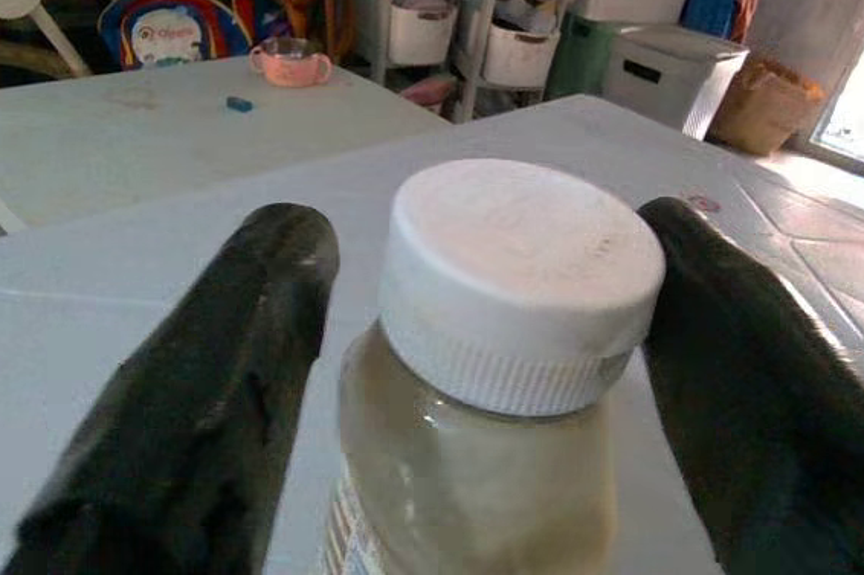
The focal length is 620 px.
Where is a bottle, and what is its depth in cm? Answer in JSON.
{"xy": [484, 409], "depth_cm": 7.5}
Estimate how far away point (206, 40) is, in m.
1.28
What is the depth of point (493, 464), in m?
0.08
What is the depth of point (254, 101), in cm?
104.9
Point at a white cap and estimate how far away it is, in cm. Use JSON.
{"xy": [518, 278], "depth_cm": 6.9}
